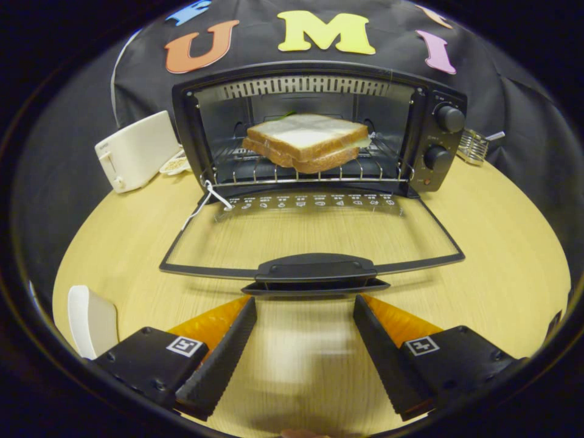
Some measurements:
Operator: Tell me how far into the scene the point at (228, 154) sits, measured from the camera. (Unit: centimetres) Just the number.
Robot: 27.5
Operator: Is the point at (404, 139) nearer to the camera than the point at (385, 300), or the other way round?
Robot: point at (385, 300)
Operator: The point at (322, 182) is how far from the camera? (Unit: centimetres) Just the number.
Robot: 25.5
